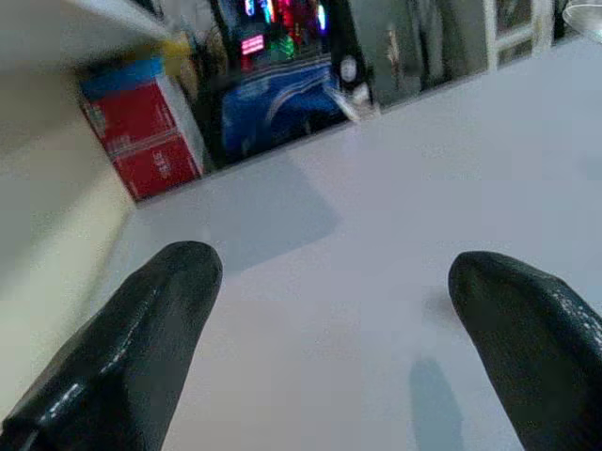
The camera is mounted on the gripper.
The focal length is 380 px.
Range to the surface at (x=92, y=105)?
67.5 centimetres

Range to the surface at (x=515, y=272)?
7.7 centimetres

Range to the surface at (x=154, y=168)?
73.0 centimetres

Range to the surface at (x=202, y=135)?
89.3 centimetres

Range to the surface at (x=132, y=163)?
71.7 centimetres

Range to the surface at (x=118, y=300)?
6.8 centimetres

